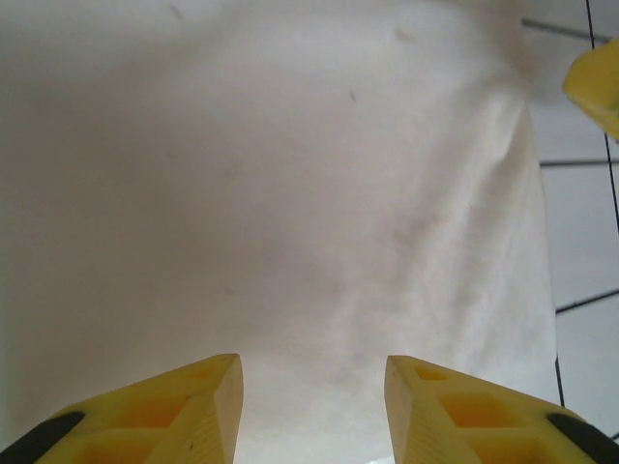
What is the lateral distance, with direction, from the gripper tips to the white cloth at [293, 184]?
0.8 cm left
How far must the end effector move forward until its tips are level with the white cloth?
9.6 cm
